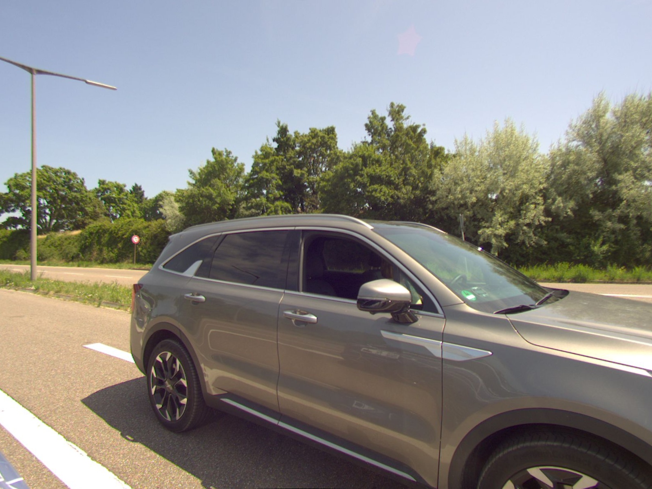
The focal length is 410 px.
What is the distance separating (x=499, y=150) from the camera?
73.8 feet

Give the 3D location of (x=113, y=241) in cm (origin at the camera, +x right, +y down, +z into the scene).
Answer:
(-2135, -30, 3983)

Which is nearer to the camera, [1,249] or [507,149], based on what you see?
[507,149]

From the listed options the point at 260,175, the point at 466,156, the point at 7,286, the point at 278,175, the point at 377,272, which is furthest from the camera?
the point at 278,175

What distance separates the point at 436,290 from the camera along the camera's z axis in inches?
139

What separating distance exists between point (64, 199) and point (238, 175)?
4089cm

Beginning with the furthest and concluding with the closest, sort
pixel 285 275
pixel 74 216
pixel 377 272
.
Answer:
pixel 74 216
pixel 285 275
pixel 377 272

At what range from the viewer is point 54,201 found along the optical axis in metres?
56.3

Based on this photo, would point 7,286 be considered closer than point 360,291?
No

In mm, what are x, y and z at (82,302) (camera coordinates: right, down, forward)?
(-6918, 1593, 11200)

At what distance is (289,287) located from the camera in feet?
13.0

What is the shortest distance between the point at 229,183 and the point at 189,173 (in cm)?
347

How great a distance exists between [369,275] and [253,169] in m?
27.0

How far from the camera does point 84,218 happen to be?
6695 centimetres

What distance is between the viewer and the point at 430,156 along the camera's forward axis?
23743 mm

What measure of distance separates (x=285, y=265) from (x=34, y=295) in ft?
44.6

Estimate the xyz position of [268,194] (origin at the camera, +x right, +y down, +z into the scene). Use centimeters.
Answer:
(-420, -354, 2938)

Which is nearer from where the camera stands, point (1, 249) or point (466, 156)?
point (466, 156)

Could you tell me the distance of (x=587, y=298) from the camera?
2.65 m

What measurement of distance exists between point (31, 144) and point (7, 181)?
47407mm

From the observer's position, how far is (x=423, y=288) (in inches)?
133

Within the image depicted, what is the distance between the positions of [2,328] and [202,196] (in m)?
23.9

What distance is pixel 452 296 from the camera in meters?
3.54
